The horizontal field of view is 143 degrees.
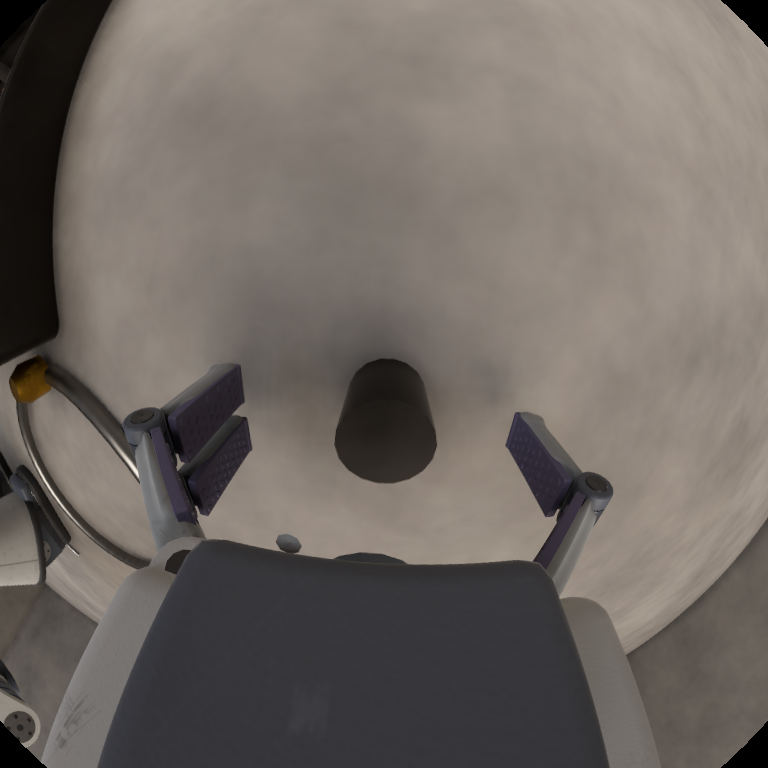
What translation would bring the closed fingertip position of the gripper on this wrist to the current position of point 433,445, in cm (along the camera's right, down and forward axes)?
(2.2, 0.8, -1.5)

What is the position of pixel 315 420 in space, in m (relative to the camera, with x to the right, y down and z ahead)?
(-0.038, 0.020, 0.165)

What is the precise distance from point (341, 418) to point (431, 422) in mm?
34

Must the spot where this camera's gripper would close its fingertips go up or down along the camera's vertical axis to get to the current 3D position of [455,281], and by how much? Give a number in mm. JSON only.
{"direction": "up", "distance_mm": 63}

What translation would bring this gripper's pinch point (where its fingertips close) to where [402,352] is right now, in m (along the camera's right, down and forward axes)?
(0.011, -0.031, 0.017)

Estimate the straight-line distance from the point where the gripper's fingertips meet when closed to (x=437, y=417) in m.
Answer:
0.044

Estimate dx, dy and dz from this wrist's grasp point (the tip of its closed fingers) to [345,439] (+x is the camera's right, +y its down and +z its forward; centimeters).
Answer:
(-1.2, 0.5, -1.5)

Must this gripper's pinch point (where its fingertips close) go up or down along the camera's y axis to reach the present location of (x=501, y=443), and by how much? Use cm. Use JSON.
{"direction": "down", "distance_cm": 1.9}

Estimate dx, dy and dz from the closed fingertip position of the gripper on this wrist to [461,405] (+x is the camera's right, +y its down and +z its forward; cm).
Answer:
(4.4, -0.4, 2.8)

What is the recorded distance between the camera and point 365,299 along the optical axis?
0.456 ft

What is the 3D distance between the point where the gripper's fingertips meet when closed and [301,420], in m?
0.055

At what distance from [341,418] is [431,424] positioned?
0.034 metres

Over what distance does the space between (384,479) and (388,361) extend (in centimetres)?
5.5

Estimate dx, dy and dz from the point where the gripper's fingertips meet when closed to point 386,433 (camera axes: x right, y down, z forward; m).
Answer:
(0.003, 0.003, -0.017)

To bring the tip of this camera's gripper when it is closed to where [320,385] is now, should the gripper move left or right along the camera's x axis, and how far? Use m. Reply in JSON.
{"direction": "left", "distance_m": 0.030}

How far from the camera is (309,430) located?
6.62 inches

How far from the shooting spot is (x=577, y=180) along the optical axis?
0.109 metres

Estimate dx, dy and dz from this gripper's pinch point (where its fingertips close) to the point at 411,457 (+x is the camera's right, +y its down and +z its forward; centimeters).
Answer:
(1.3, 1.3, -1.3)

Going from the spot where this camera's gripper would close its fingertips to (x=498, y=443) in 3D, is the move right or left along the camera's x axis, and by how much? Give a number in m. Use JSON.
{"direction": "right", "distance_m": 0.070}

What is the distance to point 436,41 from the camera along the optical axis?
0.082 metres
